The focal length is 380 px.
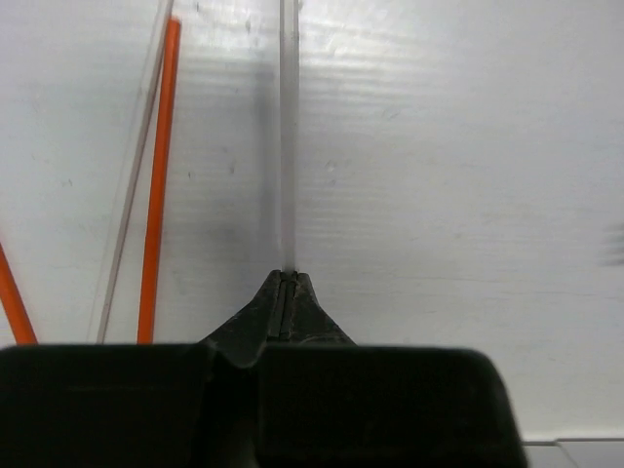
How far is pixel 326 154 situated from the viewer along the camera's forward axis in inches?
6.39

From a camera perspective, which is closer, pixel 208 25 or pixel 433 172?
pixel 208 25

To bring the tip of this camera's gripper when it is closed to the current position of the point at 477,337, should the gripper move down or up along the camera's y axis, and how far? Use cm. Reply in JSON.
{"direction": "down", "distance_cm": 3.8}

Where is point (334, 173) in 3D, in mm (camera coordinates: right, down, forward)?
(13, -28, 166)

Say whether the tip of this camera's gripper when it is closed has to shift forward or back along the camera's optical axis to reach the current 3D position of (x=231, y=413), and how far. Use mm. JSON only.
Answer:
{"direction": "back", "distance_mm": 96}

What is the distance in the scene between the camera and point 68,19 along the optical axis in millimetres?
136

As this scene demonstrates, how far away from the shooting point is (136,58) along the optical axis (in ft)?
0.466

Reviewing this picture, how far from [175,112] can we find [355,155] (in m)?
0.075

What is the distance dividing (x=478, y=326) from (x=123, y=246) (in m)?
0.182

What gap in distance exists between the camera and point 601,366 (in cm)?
22.3

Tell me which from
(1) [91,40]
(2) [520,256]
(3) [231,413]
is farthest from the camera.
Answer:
(2) [520,256]

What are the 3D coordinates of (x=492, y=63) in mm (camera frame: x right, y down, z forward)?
(77, -71, 154)

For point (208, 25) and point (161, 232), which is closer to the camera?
point (208, 25)

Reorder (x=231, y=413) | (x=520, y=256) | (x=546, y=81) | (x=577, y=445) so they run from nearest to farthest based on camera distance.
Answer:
1. (x=231, y=413)
2. (x=546, y=81)
3. (x=520, y=256)
4. (x=577, y=445)

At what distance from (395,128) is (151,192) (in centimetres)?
10.6

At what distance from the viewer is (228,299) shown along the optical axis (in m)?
0.184

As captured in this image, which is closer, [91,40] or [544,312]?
[91,40]

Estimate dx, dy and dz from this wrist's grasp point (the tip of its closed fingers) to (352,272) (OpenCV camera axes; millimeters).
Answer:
(28, 0, 35)

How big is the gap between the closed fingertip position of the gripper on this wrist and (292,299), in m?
0.039

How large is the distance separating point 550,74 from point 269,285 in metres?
0.145

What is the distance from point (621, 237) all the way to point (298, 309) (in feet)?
0.608

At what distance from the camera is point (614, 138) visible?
171mm

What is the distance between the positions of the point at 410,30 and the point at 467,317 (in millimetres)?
141

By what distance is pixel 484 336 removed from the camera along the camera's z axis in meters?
0.207

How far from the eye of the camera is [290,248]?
176 millimetres

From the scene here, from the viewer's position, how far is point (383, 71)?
15.2 centimetres

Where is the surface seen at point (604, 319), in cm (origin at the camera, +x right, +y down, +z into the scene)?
(16.6, 4.5, 21.0)
